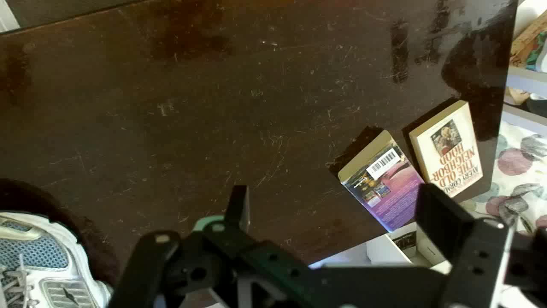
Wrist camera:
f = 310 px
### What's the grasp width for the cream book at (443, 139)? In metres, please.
approx. 0.110m

